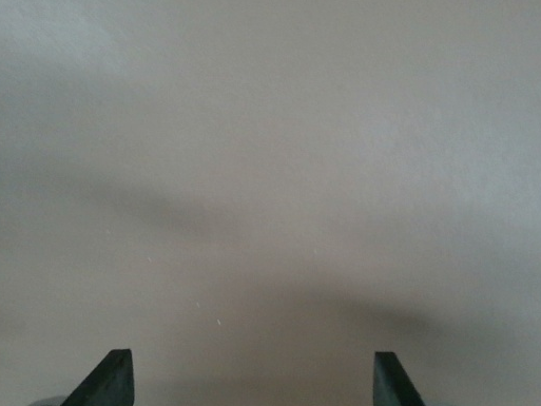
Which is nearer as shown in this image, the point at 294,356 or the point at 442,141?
the point at 442,141

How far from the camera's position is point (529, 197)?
13.92 inches

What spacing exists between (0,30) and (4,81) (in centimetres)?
3.8

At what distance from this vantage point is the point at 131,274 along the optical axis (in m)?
0.363

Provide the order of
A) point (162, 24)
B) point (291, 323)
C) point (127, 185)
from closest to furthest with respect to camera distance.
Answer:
point (162, 24) → point (127, 185) → point (291, 323)

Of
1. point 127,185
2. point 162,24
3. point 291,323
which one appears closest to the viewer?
point 162,24

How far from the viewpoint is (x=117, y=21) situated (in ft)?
1.062

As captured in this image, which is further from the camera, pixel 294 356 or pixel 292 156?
pixel 294 356

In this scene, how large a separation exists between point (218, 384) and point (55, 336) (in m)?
0.157

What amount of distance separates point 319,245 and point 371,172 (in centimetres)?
7.8

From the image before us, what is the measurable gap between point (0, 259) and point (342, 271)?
0.301 m

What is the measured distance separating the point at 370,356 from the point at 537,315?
163mm

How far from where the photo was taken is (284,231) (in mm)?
357

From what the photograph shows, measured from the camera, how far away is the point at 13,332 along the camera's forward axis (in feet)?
1.219

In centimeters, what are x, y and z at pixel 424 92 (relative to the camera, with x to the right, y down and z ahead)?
(12.7, -9.1, 33.6)

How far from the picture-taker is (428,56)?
331mm

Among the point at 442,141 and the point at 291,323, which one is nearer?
the point at 442,141

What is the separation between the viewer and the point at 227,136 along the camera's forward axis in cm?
34.1

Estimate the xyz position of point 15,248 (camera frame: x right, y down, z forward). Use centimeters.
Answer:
(-22.2, 4.0, 35.7)

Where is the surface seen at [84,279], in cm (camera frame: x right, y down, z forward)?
(-16.5, 6.9, 36.3)

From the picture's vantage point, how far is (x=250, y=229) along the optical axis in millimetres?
356

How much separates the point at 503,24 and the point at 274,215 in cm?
24.1

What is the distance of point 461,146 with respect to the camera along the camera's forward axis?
345mm
